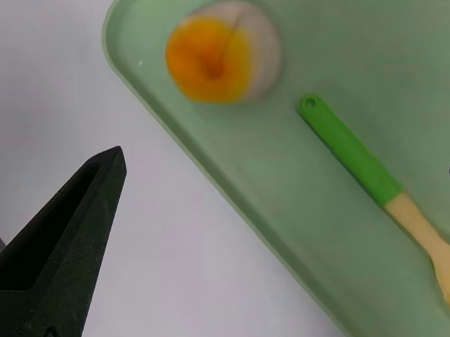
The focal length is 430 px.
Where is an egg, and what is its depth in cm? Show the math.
Position in the image: (224, 45)
Edges: (165, 51), (281, 51)
Apparent size = 281 - 165 = 116 px
Real size: about 6.3 cm
Depth = focal length * real size / apparent size = 430 * 6.3 / 116 = 23.4 cm
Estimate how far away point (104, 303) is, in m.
0.283
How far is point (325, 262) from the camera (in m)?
0.257
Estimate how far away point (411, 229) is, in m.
0.238
